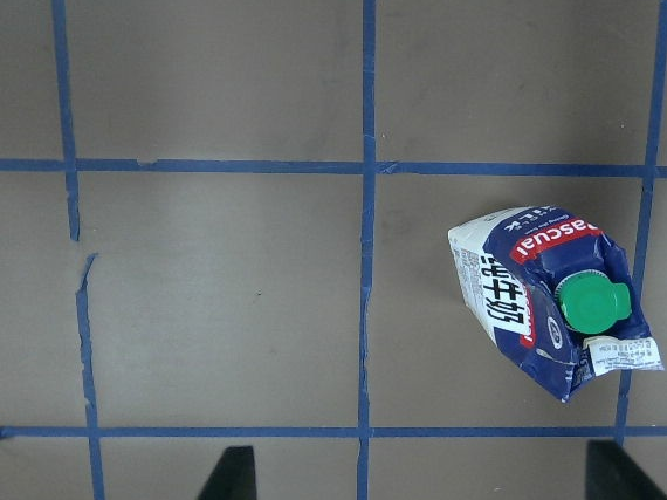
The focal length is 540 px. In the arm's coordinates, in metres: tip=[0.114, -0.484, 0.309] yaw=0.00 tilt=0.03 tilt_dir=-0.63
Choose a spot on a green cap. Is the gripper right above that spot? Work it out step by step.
Green cap: pixel (593, 302)
Going straight down, the gripper lands at: (381, 278)
Gap right in the image ≈ 0.104 m
Gap up in the image ≈ 0.016 m (as if seen from straight overhead; perspective puts the point's pixel below the landing spot)
Image right, in the arm's axes = (cos(yaw), sin(yaw)) = (cos(0.00), sin(0.00)) = (1.000, 0.000)
Image up, in the arm's axes = (-sin(yaw), cos(yaw)) = (0.000, 1.000)
Move = gap right × image right + gap up × image up = 0.104 × (1.000, 0.000) + 0.016 × (0.000, 1.000) = (0.104, 0.016) m
Target = tip + move = (0.114, -0.484) + (0.104, 0.016) = (0.218, -0.468) m
Length of the move = √(0.104² + 0.016²) = 0.105 m
Lined up (within 0.02 m)? 0.105 ≥ 0.02, so no
